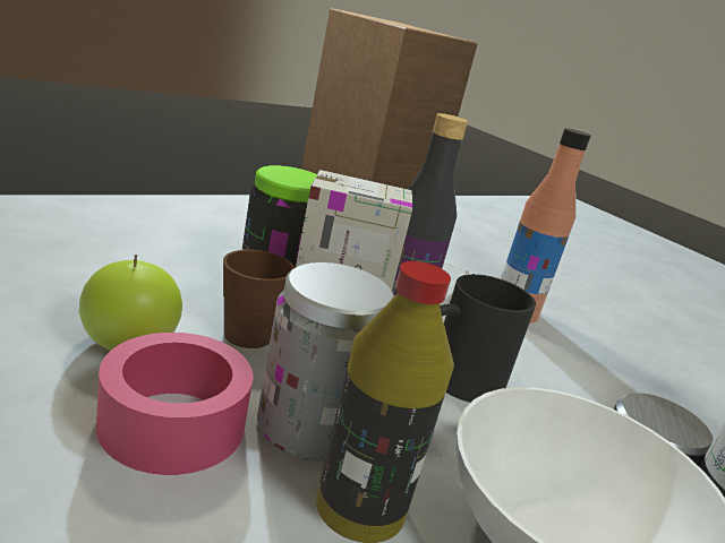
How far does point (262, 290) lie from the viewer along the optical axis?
54.9 cm

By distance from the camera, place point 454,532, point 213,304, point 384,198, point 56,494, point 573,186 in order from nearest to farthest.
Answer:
point 56,494
point 454,532
point 384,198
point 213,304
point 573,186

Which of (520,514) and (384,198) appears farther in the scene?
(384,198)

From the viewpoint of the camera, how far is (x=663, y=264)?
112.1 centimetres

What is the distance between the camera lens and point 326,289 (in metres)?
0.434

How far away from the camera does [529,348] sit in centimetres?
70.2

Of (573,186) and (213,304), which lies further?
(573,186)

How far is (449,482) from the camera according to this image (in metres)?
0.471

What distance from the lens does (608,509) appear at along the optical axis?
1.525 ft

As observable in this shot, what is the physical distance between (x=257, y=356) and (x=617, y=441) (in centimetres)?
31.2

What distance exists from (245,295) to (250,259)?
5.8 cm

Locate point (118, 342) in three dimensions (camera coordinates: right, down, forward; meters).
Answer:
(-0.196, 0.057, 0.501)

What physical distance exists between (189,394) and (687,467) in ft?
1.234

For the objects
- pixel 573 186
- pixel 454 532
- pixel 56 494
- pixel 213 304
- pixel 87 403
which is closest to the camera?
pixel 56 494

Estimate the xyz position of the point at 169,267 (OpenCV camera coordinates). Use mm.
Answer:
(-216, -4, 698)

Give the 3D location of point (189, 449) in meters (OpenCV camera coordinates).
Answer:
(-0.115, 0.119, 0.415)

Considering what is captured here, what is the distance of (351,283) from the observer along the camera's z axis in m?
0.452

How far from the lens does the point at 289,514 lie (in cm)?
41.0

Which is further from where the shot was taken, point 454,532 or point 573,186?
point 573,186

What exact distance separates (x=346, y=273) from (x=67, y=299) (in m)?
0.298

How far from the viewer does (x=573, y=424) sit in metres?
0.494

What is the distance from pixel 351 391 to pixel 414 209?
27.4 centimetres

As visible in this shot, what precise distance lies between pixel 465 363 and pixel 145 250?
0.395 meters
